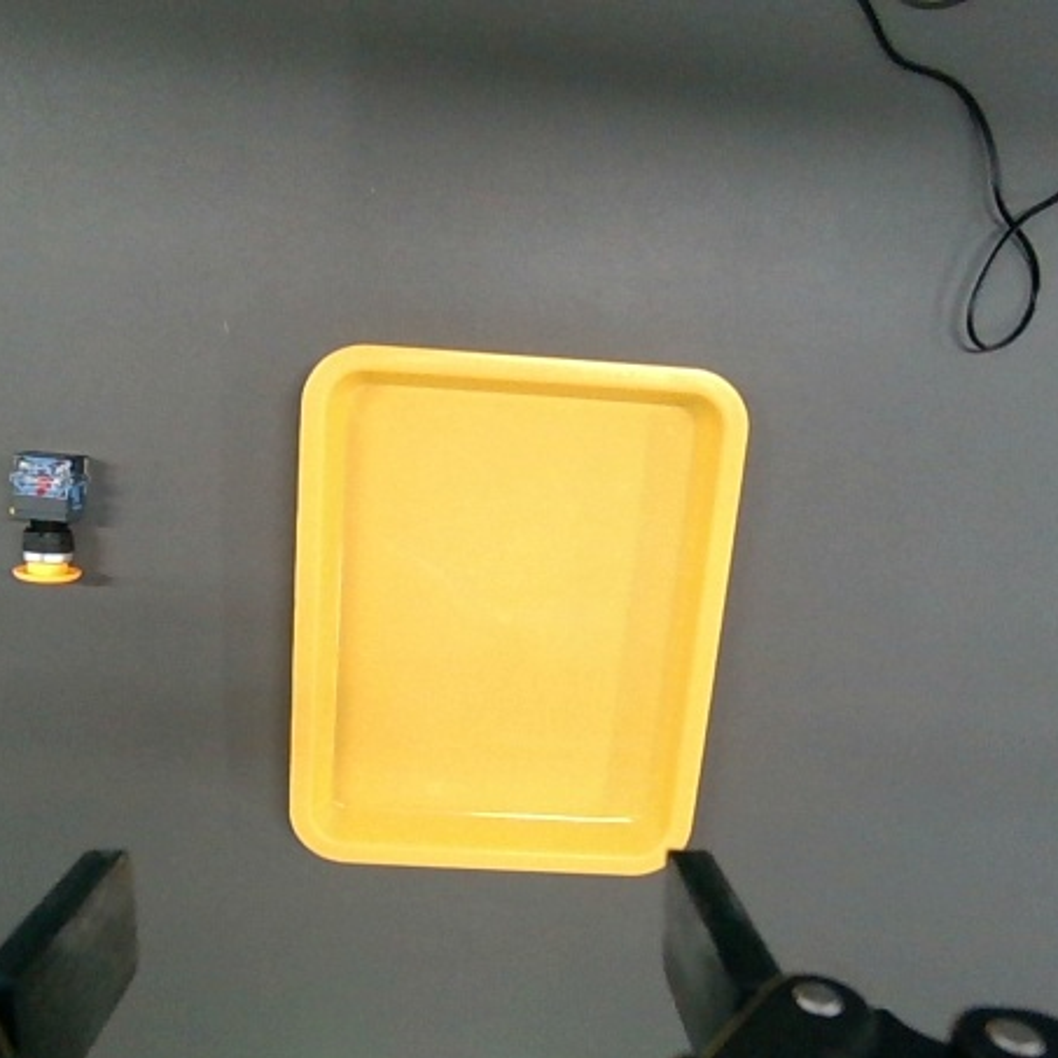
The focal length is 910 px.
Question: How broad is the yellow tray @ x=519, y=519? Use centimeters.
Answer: 26.1 cm

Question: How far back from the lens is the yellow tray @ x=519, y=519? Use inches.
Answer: 22.5 in

